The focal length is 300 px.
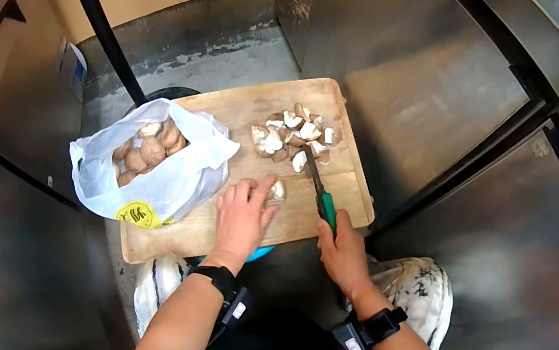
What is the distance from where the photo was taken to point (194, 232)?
509mm

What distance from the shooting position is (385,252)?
29.15 inches

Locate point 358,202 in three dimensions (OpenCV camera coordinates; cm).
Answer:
(14.5, 5.0, 53.2)

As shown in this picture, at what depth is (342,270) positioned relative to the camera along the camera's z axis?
0.38m

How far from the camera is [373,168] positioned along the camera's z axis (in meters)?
0.60

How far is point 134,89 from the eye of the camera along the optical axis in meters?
0.69

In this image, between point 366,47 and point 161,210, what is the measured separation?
64.9 centimetres

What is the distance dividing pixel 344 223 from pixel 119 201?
0.36m

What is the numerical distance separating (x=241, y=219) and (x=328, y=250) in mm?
148

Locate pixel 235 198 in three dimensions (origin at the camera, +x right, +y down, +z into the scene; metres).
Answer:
(-0.072, 0.038, 0.480)

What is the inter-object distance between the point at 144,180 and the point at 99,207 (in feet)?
0.34

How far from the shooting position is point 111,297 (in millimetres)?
798

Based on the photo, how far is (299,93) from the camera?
2.027 ft

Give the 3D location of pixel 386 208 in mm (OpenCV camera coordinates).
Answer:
(232, 74, 617)

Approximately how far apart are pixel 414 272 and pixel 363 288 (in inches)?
3.88

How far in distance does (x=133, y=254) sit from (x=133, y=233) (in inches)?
1.53

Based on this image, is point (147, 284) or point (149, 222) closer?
point (147, 284)

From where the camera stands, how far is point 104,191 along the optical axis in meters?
0.46

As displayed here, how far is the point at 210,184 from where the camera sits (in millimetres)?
511
